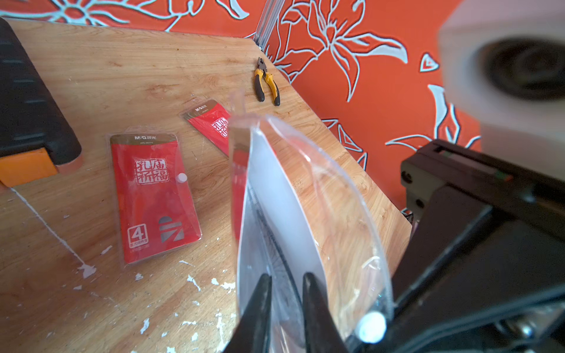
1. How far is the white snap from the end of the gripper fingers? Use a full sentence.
The separation between the fingertips and the white snap measures 0.038 meters.
